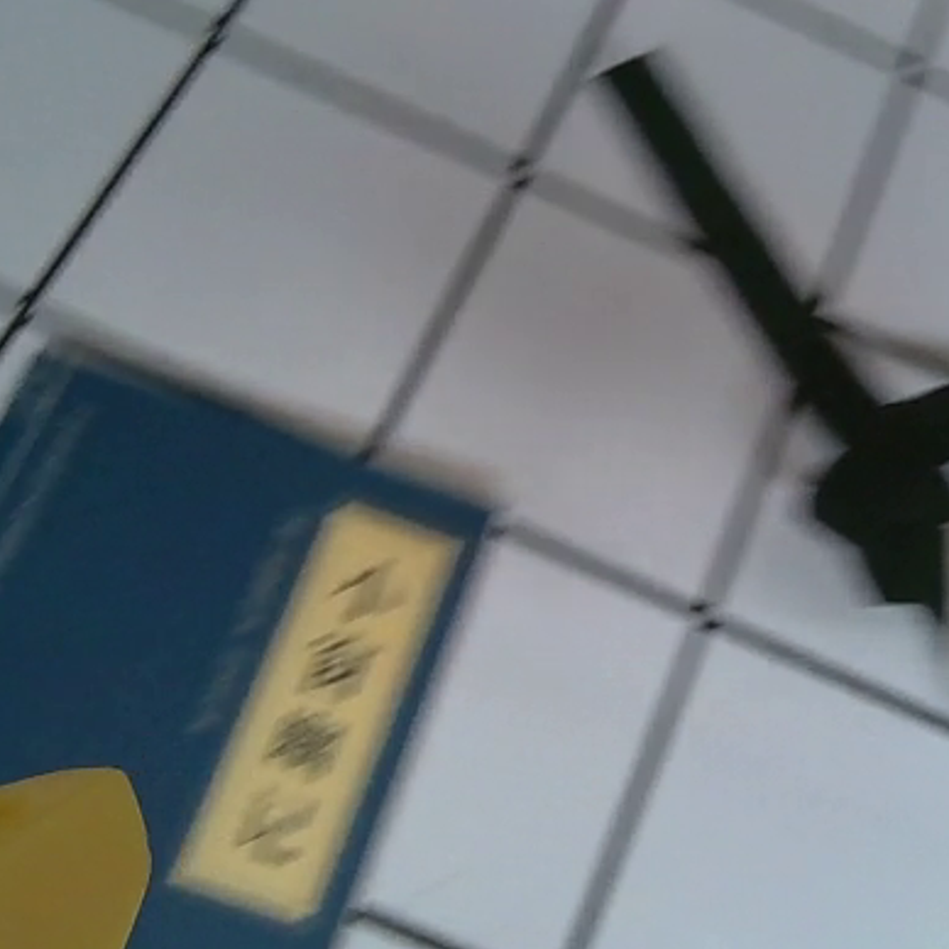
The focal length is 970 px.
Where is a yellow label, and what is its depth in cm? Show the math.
Position in the image: (265, 840)
Edges: (239, 904), (395, 518)
Span in pixels = √((395 − 239)² + (904 − 518)²) = 416 px
True span ≈ 9.5 cm
Distance from the camera = focal length × true span / span in pixels = 970 × 9.5 / 416 = 22.2 cm
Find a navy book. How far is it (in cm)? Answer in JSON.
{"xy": [167, 590], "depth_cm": 23.2}
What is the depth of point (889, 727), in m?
0.262
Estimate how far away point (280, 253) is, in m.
0.271
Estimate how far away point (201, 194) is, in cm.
27.2
